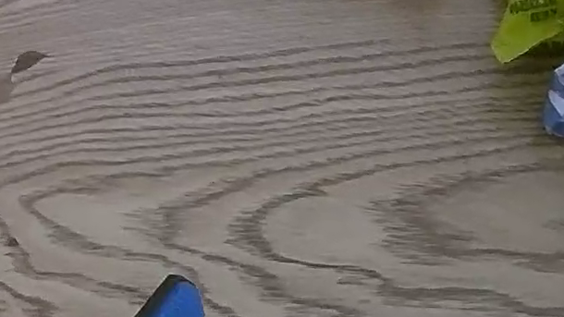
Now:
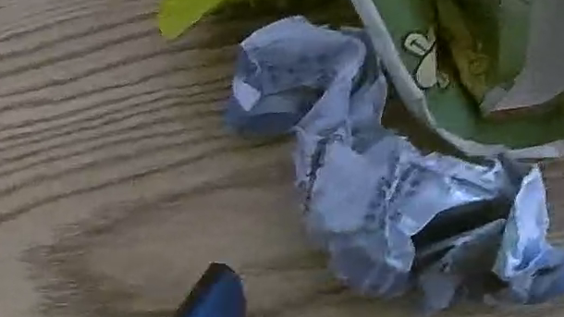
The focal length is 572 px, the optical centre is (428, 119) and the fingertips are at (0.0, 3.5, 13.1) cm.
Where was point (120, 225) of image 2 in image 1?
[452, 189]
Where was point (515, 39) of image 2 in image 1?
out of view
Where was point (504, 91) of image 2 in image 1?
out of view
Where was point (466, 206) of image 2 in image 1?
out of view
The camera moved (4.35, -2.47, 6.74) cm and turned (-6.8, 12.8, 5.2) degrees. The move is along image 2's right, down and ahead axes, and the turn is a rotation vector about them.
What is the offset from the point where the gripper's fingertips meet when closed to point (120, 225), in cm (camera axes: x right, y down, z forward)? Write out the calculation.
Same point in image 1: (452, 189)
Lens distortion: too large to triangulate
Estimated depth ~ 12.6 cm
Right of the camera ~ -7.7 cm
Down from the camera ~ 2.6 cm
From the fingertips = (right, down, depth) - fingertips = (-7.7, 2.6, 12.6) - (0.0, 3.5, 13.1) = (-7.7, -0.9, -0.5) cm
Is that point where the fingertips would close? no
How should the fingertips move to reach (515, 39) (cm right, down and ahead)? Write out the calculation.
Same point in image 1: out of view, so can't triangulate
Estimated depth ~ 13.2 cm
Right of the camera = (x - centre x) * depth / focal length = (515 - 428) * 13.2 / 572 = 2.0 cm
Down from the camera = (y - centre y) * depth / focal length = (39 - 119) * 13.2 / 572 = -1.8 cm
From the fingertips = (right, down, depth) - fingertips = (2.0, -1.8, 13.2) - (0.0, 3.5, 13.1) = (2.0, -5.3, 0.1) cm
Is that point where the fingertips would close? no
